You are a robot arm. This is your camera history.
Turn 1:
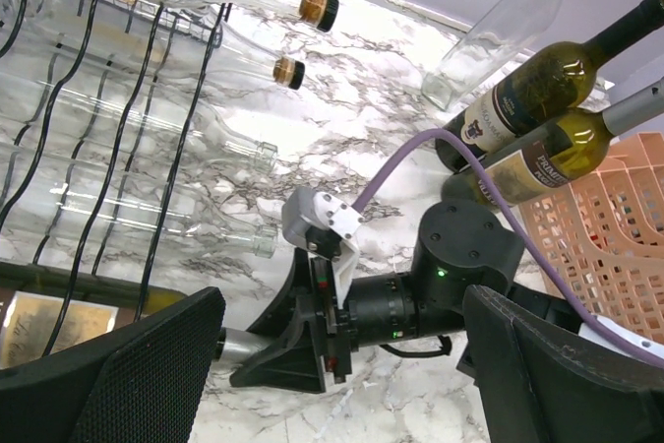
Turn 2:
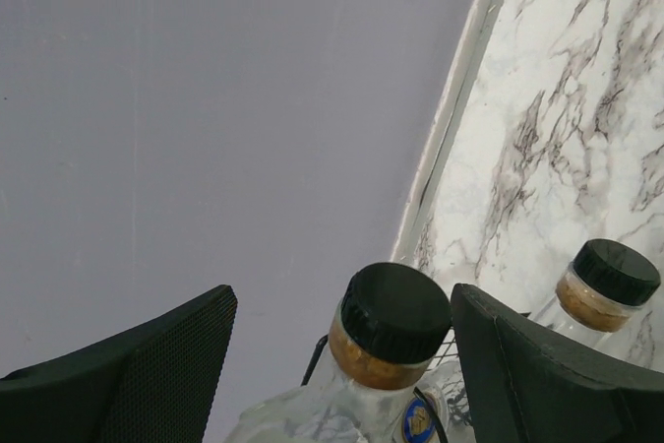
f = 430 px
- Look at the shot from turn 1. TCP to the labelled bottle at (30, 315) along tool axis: 5.8 cm.
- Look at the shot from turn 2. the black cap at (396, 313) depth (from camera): 10.8 cm.
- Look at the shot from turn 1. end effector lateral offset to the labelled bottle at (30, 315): Left by 20.6 cm.
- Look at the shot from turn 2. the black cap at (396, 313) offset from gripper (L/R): Right by 1.6 cm.
